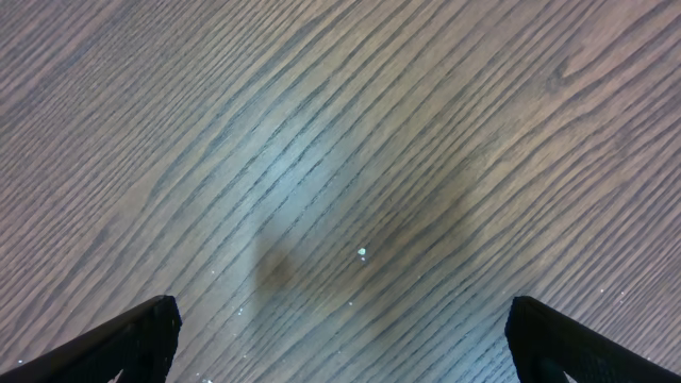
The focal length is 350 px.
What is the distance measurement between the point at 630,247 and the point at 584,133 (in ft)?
0.225

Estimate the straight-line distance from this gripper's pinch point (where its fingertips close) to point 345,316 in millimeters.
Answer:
104

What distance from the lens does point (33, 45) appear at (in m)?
0.201

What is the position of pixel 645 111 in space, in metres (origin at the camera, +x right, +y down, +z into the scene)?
(0.174, -0.045, 0.193)

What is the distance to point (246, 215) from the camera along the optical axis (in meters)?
0.195

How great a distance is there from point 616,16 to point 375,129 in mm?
152

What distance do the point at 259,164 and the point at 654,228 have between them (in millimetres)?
225

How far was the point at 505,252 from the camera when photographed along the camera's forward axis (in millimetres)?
192

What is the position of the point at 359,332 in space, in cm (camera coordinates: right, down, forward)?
(1.2, 7.9, 19.2)

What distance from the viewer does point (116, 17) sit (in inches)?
7.88

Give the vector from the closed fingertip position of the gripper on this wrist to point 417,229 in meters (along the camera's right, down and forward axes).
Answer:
(0.045, -0.013, 0.098)

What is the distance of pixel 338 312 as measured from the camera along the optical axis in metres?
0.193

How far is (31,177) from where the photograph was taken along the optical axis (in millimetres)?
198

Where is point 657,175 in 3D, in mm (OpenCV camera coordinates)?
(180, -9, 192)

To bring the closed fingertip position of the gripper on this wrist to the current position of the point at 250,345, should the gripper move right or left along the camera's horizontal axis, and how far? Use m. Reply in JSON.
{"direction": "left", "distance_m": 0.049}

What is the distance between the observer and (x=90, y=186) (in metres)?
0.197

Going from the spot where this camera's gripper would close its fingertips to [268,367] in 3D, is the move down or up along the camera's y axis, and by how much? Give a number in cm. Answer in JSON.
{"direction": "down", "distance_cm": 6.5}

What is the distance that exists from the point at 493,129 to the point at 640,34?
0.100 m

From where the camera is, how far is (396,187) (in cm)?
19.4

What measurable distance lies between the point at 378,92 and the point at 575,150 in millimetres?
116

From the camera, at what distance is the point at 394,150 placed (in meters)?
0.195

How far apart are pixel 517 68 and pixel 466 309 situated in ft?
0.456
